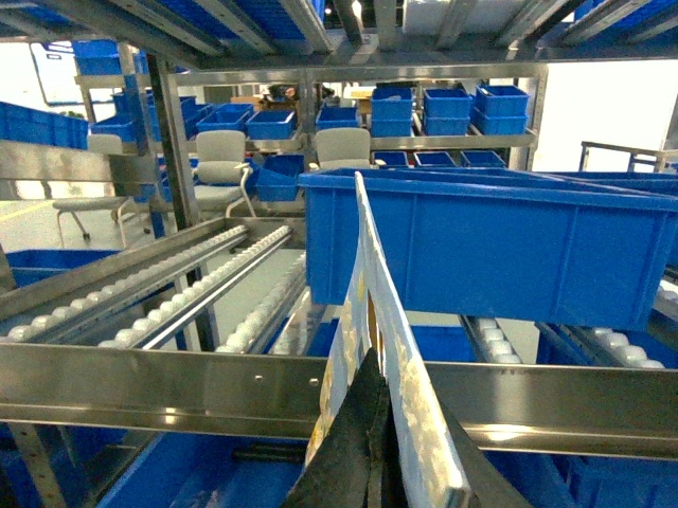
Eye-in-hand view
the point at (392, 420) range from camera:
8.0 centimeters
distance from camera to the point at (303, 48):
113.0 centimeters
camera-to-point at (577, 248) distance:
52.3 centimeters
